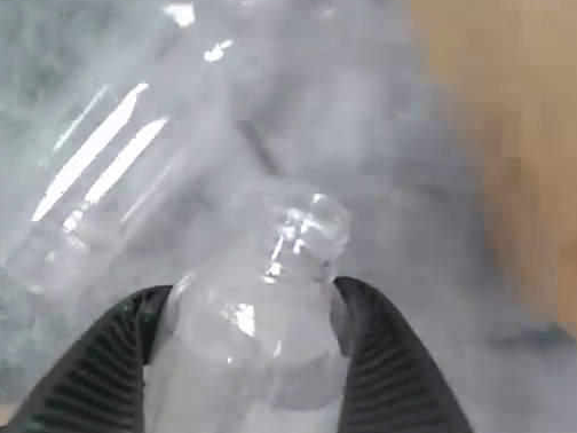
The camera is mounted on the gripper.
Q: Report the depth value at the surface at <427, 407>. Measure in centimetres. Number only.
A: 9.0
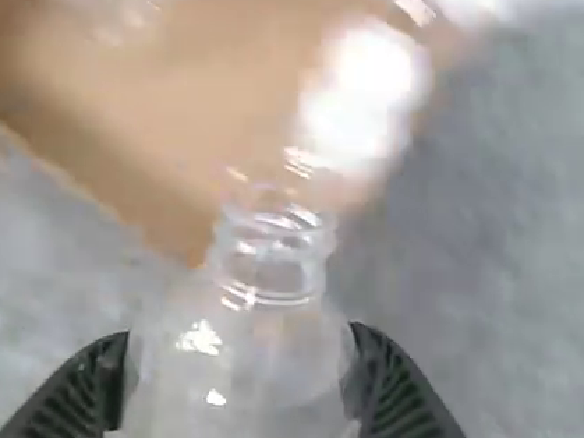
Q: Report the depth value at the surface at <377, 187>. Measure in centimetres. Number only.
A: 34.7
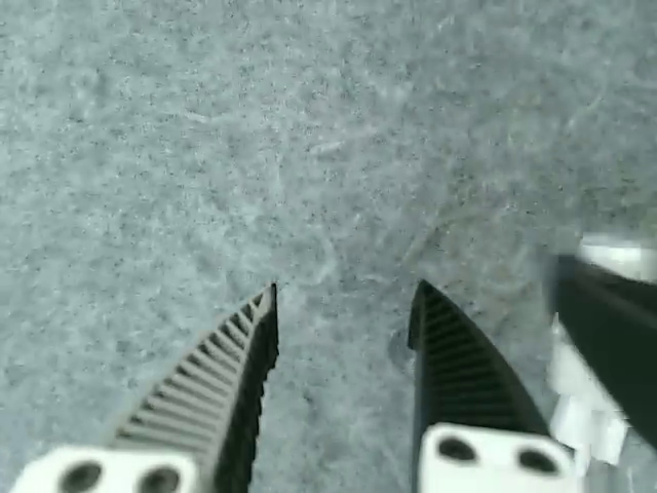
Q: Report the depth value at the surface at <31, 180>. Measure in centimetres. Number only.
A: 19.3
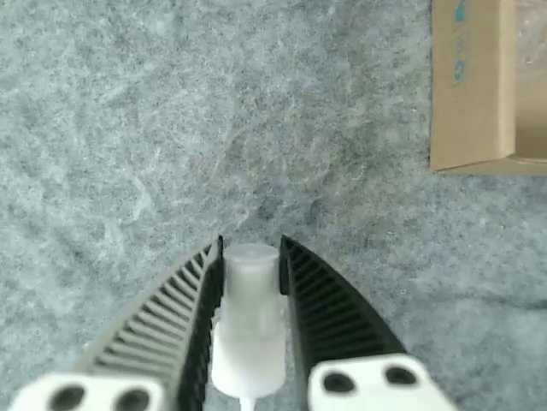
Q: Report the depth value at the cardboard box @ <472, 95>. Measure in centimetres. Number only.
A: 14.9
